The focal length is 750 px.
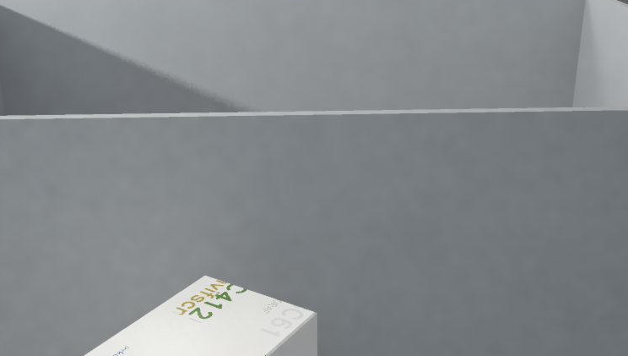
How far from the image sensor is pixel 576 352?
418mm

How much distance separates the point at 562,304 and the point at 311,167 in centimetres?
15.8

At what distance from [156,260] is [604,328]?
0.247 m

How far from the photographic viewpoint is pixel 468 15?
73.9 cm

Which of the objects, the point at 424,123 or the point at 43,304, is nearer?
the point at 424,123

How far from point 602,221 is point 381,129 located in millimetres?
126

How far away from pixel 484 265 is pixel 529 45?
0.417 meters

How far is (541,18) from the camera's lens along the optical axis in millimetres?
741

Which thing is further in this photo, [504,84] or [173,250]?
[504,84]

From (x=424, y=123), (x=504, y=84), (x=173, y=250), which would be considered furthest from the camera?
(x=504, y=84)

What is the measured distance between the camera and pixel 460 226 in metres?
0.387

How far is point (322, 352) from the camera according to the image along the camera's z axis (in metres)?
0.415

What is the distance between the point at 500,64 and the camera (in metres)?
0.758

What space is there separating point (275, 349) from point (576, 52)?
1.905 feet

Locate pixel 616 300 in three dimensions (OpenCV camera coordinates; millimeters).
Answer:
(164, 66, 406)

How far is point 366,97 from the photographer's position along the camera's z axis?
0.769 metres

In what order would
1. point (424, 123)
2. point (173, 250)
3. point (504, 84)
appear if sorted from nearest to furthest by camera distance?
point (424, 123) < point (173, 250) < point (504, 84)

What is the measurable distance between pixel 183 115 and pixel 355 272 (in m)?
0.122

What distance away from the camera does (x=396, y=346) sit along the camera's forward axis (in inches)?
16.32

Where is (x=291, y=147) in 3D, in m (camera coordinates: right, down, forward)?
(-0.011, -0.015, 0.369)

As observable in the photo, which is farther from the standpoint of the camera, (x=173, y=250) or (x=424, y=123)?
(x=173, y=250)

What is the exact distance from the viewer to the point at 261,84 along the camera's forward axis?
762 millimetres

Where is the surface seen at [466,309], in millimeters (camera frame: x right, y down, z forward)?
(83, 71, 406)
